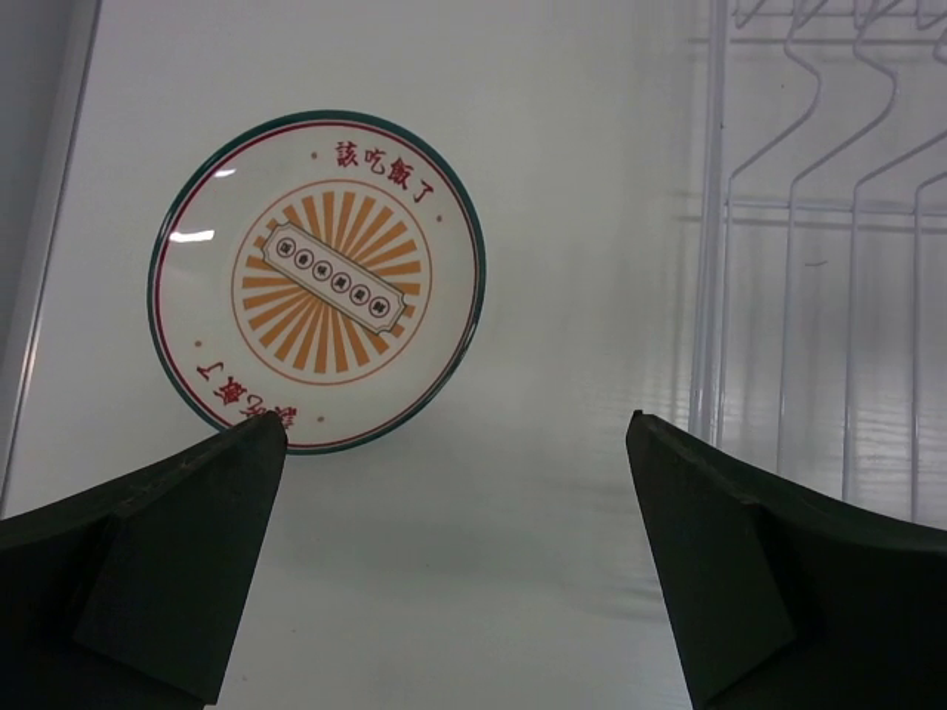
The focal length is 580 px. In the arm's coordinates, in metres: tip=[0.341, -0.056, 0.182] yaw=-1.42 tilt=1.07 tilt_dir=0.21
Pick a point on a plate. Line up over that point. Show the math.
Plate: at (317, 274)
Spot straight below the gripper: (500, 452)
Error right in the image ≈ -0.106 m
Error up in the image ≈ 0.105 m
Image right, in the arm's axes = (cos(yaw), sin(yaw)) = (cos(-1.42), sin(-1.42)) = (0.150, -0.989)
Image up, in the arm's axes = (-sin(yaw), cos(yaw)) = (0.989, 0.150)
Move = error right × image right + error up × image up = -0.106 × (0.150, -0.989) + 0.105 × (0.989, 0.150) = (0.088, 0.121) m
Target = tip + move = (0.341, -0.056) + (0.088, 0.121) = (0.429, 0.065) m
Length of the move = √(0.088² + 0.121²) = 0.150 m
Lined up before the move (within 0.02 m)? 0.150 ≥ 0.02, so no
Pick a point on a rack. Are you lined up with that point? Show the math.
Rack: at (826, 136)
Spot straight below the gripper: (500, 452)
Error right in the image ≈ 0.187 m
Error up in the image ≈ 0.170 m
Image right, in the arm's axes = (cos(yaw), sin(yaw)) = (cos(-1.42), sin(-1.42)) = (0.150, -0.989)
Image up, in the arm's axes = (-sin(yaw), cos(yaw)) = (0.989, 0.150)
Move = error right × image right + error up × image up = 0.187 × (0.150, -0.989) + 0.170 × (0.989, 0.150) = (0.196, -0.159) m
Target = tip + move = (0.341, -0.056) + (0.196, -0.159) = (0.537, -0.215) m
Length of the move = √(0.196² + (-0.159)²) = 0.252 m
Lined up (within 0.02 m)? 0.252 ≥ 0.02, so no
